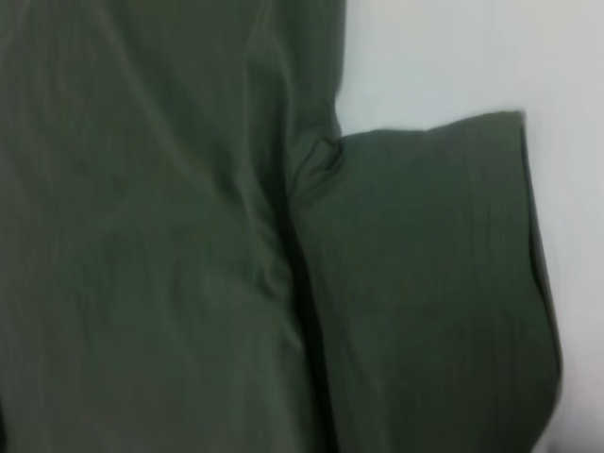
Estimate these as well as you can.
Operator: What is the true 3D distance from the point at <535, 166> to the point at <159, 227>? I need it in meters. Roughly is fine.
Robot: Roughly 0.20 m
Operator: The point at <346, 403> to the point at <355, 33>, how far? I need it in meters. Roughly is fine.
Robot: Roughly 0.16 m
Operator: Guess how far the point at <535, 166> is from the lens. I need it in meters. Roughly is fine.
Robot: Roughly 0.20 m
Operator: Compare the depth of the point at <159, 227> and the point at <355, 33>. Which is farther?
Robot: The point at <159, 227>
